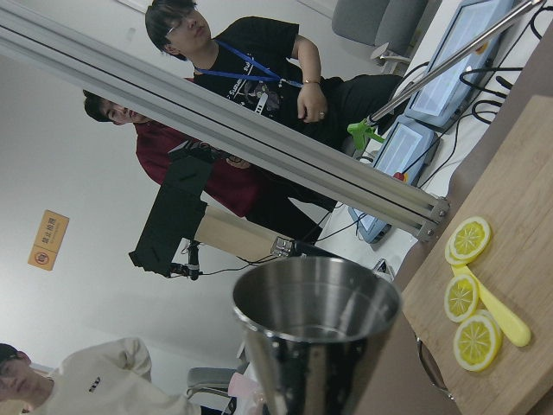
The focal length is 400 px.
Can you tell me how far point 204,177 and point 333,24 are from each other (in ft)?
4.36

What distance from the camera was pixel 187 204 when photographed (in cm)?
121.2

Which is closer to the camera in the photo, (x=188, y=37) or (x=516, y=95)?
(x=516, y=95)

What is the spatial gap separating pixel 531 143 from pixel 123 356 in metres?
1.71

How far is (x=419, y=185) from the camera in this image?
2.965 feet

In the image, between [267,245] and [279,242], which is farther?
[267,245]

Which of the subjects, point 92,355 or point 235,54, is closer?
point 235,54

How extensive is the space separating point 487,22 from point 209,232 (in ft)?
2.95

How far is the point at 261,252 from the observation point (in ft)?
4.21

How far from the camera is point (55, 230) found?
98.44 inches

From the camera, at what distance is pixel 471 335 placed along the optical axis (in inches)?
17.14

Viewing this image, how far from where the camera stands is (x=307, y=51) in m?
1.52

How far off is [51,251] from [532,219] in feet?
8.89

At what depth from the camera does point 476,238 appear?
0.49 metres

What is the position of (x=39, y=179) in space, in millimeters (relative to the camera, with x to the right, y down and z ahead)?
(-1430, -184, 2414)

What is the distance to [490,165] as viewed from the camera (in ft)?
1.72

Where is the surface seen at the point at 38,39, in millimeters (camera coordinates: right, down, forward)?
(-283, -202, 474)

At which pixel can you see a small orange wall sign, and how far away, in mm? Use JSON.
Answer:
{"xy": [47, 243], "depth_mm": 2514}
